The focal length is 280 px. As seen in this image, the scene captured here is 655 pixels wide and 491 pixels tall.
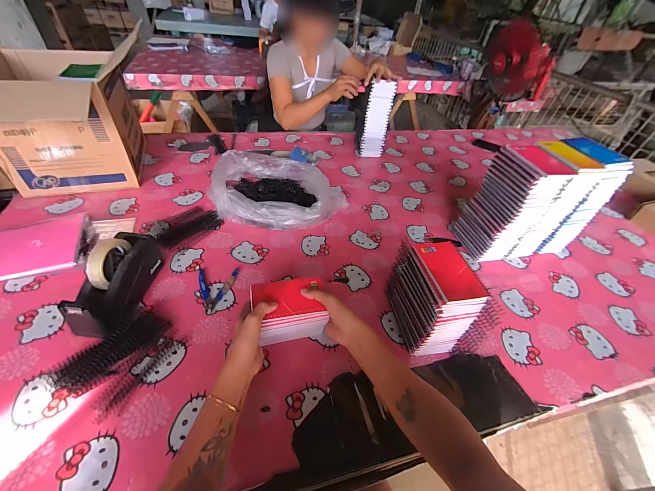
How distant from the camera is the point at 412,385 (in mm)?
424

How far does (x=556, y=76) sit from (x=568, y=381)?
84.69 inches

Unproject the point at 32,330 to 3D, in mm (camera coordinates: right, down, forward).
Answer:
(-569, 165, 546)

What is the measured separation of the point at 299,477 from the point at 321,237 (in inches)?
21.12

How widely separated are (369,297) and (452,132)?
1.229 meters

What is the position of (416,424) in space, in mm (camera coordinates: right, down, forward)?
(125, 252, 398)

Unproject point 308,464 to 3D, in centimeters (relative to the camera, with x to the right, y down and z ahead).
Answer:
(-2.9, 34.0, 43.9)

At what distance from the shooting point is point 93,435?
434 mm

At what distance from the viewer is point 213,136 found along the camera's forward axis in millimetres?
1184

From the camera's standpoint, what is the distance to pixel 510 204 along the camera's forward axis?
67.2 cm

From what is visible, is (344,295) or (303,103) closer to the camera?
(344,295)

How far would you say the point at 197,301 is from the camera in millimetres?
621

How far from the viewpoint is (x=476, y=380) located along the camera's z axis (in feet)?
1.795

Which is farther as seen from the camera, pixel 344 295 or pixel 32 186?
pixel 32 186

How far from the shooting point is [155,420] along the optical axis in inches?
18.06

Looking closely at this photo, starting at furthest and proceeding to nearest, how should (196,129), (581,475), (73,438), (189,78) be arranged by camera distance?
(196,129), (189,78), (581,475), (73,438)

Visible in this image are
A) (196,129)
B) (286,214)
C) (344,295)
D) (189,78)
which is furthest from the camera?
(196,129)

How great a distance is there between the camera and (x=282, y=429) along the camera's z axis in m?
0.463

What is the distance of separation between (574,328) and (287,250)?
0.726 m

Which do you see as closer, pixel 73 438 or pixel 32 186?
pixel 73 438

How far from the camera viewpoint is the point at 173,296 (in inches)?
24.55

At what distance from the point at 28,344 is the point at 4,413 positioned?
12.4 centimetres

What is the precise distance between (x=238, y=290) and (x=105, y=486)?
0.363 meters
